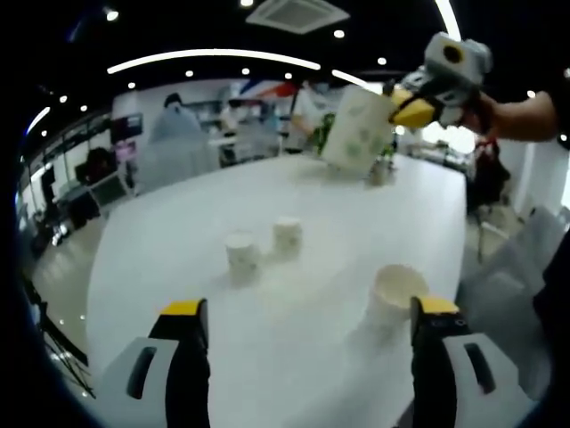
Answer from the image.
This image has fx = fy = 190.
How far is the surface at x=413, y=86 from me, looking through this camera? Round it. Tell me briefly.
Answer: In camera coordinates, the surface at x=413, y=86 has a depth of 15 centimeters.
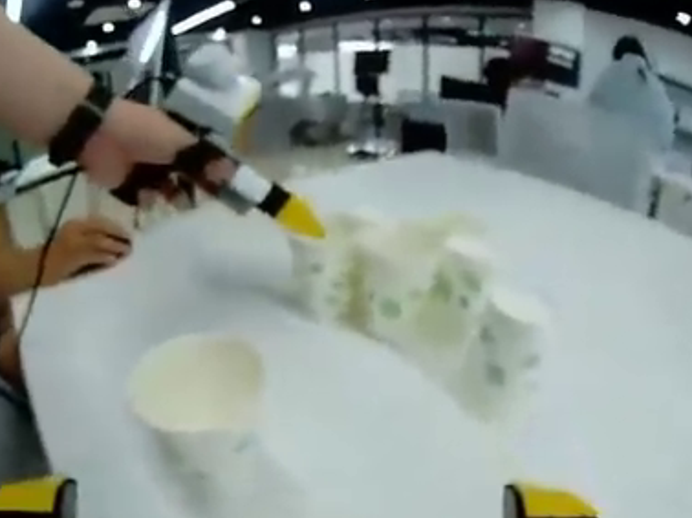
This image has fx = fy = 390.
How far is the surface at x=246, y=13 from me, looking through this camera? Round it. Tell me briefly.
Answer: In camera coordinates, the surface at x=246, y=13 has a depth of 508 centimeters.
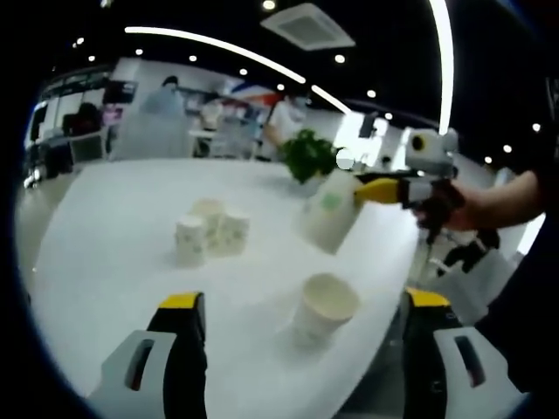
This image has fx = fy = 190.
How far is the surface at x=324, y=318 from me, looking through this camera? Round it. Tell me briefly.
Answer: In camera coordinates, the surface at x=324, y=318 has a depth of 18 centimeters.
